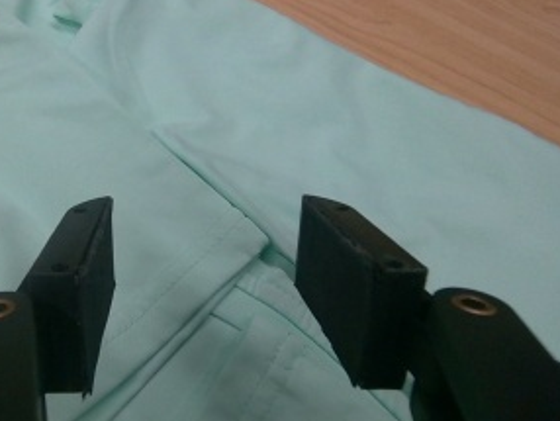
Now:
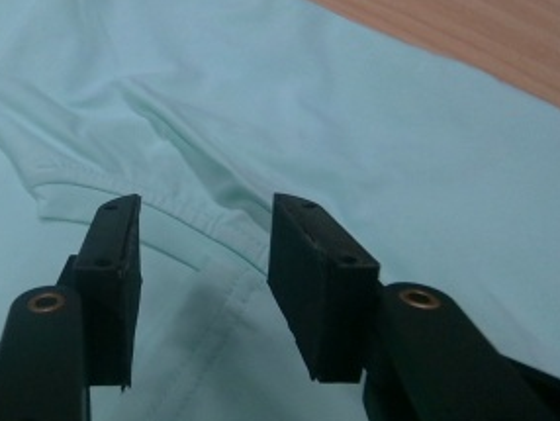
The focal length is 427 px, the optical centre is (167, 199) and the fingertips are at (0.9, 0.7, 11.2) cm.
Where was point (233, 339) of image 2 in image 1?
[277, 408]
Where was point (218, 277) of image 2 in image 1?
[262, 342]
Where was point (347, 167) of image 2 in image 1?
[384, 222]
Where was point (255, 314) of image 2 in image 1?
[299, 381]
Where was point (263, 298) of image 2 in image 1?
[306, 365]
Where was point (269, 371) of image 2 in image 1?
out of view
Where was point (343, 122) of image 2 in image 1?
[378, 174]
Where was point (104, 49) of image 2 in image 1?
[135, 97]
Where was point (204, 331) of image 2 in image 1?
[248, 399]
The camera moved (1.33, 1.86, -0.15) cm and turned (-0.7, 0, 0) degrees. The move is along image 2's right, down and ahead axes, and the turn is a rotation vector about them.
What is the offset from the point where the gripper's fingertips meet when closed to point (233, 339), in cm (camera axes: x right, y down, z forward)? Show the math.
Same point in image 1: (277, 408)
Lens distortion: small
Without the rotation = (277, 408) rotated by (0.7, 0, 0) degrees = (276, 402)
Disparity in y = 402 - 339 = 63 px
Pixels from centre = 402 - 199 = 203 px
Depth = (focal length * move down - pixels from centre * move ahead) / disparity = (427 * 1.86 - 203 * (-0.15)) / 63 = (794.22 - (-30.45)) / 63 = 824.67 / 63 = 13.1 cm
Right of the camera = (x - centre x) * depth / focal length = (233 - 167) * 13.1 / 427 = 2.0 cm
Down from the camera = (y - centre y) * depth / focal length = (339 - 199) * 13.1 / 427 = 4.3 cm
Offset = (right, down, depth) - fingertips = (2.0, 4.3, 13.1) - (0.9, 0.7, 11.2) = (1.1, 3.6, 1.9) cm
Is that point where the fingertips would close? no
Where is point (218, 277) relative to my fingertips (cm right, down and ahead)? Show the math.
Same point in image 1: (262, 342)
Lens distortion: small
Without the rotation = (262, 342) rotated by (0.7, 0, 0) degrees = (262, 336)
Disparity in y = 336 - 277 = 59 px
Pixels from centre = 336 - 199 = 137 px
Depth = (focal length * move down - pixels from centre * move ahead) / disparity = (427 * 1.86 - 137 * (-0.15)) / 59 = (794.22 - (-20.55)) / 59 = 814.77 / 59 = 13.8 cm
Right of the camera = (x - centre x) * depth / focal length = (218 - 167) * 13.8 / 427 = 1.6 cm
Down from the camera = (y - centre y) * depth / focal length = (277 - 199) * 13.8 / 427 = 2.5 cm
Offset = (right, down, depth) - fingertips = (1.6, 2.5, 13.8) - (0.9, 0.7, 11.2) = (0.7, 1.8, 2.6) cm
Is that point where the fingertips would close? no
